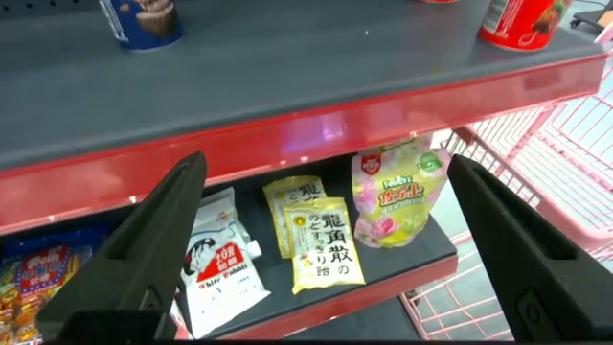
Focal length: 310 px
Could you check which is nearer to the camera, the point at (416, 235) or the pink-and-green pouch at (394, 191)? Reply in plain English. Depth-wise, of the point at (416, 235) and the pink-and-green pouch at (394, 191), the nearer is the pink-and-green pouch at (394, 191).
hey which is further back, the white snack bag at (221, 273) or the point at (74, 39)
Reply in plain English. Given the white snack bag at (221, 273) and the point at (74, 39), the farther one from the lens is the white snack bag at (221, 273).
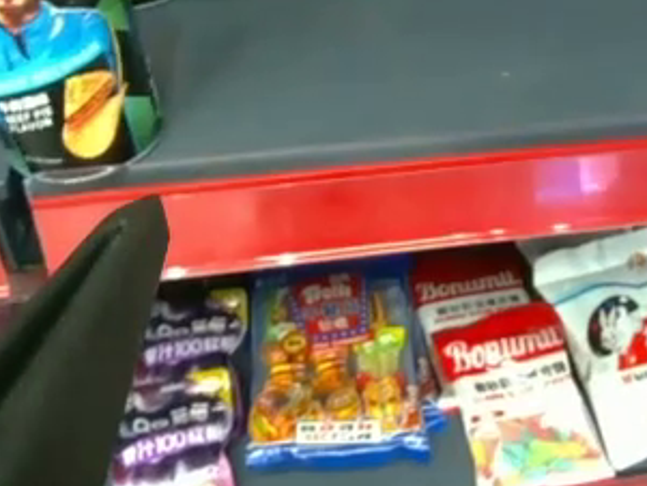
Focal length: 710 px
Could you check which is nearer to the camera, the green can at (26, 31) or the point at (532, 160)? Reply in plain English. Depth-wise, of the green can at (26, 31) and the point at (532, 160), the nearer is the green can at (26, 31).
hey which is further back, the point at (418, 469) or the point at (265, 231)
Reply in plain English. Given the point at (418, 469) and the point at (265, 231), the farther one from the lens is the point at (418, 469).
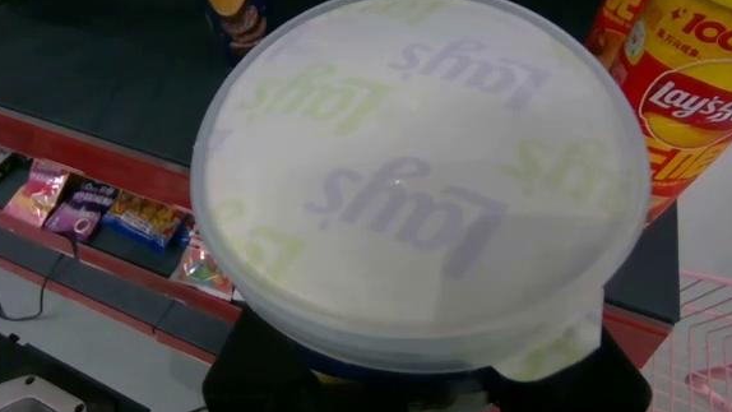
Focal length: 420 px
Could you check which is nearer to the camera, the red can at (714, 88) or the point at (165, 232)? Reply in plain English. Depth-wise, of the red can at (714, 88) and the point at (165, 232), the nearer is the red can at (714, 88).
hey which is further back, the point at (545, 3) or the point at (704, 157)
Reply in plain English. Given the point at (545, 3) and the point at (704, 157), the farther one from the lens is the point at (545, 3).
